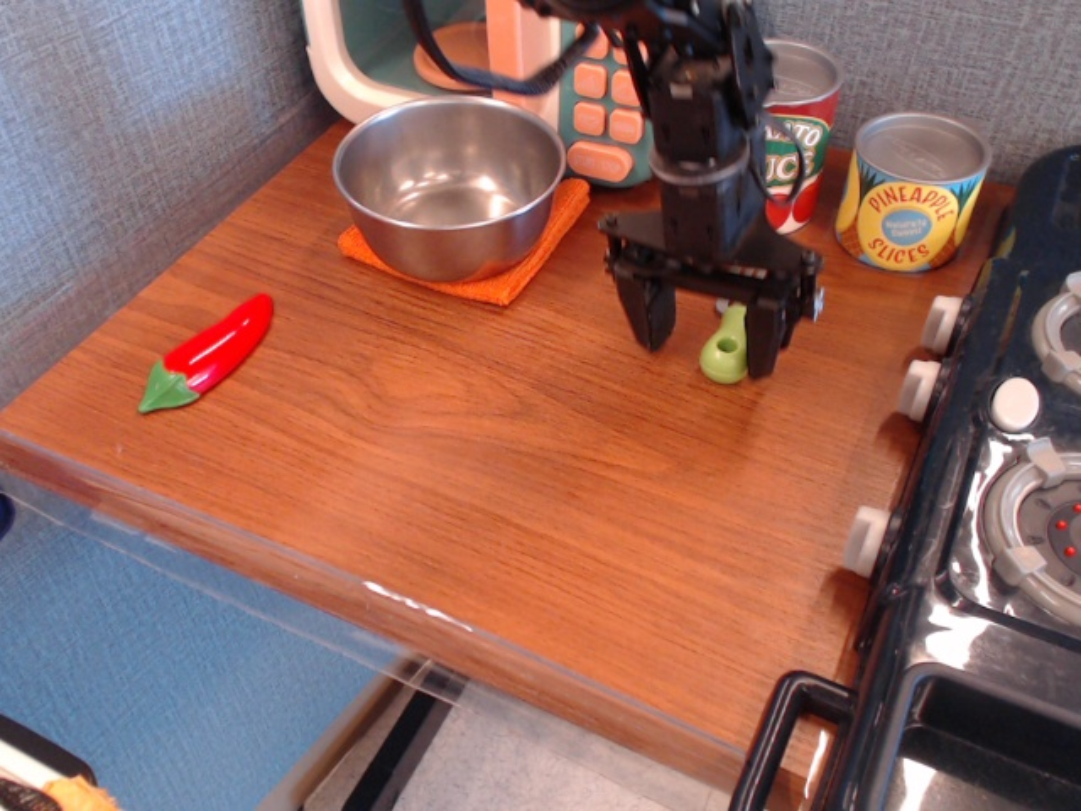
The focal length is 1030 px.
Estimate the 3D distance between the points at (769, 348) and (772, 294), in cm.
2.8
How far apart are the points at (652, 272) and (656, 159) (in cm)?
6.9
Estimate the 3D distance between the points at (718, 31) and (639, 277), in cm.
12.9
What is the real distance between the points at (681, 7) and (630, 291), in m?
0.158
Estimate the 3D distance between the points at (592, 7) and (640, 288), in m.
0.180
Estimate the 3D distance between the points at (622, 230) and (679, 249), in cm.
3.1
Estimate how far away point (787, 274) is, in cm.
43.3
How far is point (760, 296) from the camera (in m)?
0.437
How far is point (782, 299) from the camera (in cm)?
42.8
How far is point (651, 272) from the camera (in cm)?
46.6
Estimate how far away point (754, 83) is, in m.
0.385
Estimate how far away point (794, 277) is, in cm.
43.2
